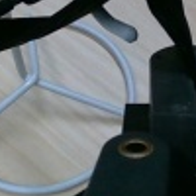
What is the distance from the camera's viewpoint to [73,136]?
1.010 feet

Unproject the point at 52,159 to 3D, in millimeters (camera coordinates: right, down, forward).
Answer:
(-30, 41, 301)

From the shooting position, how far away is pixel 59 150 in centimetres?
30.3

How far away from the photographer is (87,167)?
29.8 centimetres

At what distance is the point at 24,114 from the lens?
1.030ft

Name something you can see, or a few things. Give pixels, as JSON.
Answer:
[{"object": "black strap", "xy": [32, 10]}]

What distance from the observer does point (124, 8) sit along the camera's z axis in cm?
35.2

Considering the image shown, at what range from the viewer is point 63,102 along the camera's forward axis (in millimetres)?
318

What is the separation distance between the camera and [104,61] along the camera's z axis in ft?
1.089

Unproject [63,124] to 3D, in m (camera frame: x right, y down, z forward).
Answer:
(-0.023, 0.018, 0.311)

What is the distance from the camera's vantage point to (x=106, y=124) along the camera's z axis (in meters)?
0.311
